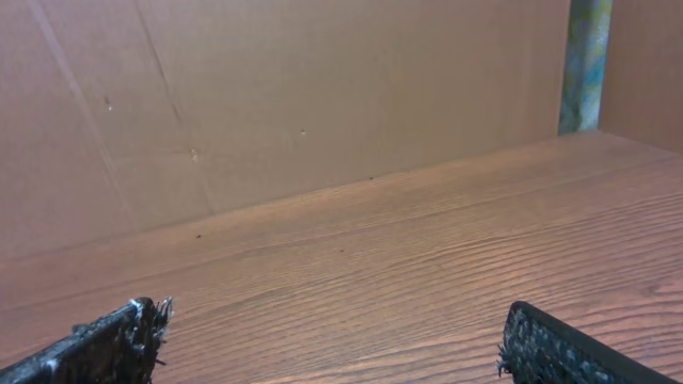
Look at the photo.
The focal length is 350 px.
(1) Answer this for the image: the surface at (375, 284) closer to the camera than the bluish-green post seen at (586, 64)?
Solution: yes
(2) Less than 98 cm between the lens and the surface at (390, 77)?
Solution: yes
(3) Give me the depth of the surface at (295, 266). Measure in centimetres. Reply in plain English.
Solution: The surface at (295, 266) has a depth from the camera of 44.5 cm.
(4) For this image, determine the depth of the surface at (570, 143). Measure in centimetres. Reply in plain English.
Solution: From where the picture was taken, the surface at (570, 143) is about 62.2 cm away.
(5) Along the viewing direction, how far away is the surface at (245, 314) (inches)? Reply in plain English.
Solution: The z-distance from the camera to the surface at (245, 314) is 15.0 in.
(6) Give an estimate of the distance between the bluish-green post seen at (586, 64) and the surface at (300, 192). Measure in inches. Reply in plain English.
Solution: distance from the bluish-green post seen at (586, 64) to the surface at (300, 192) is roughly 22.3 in
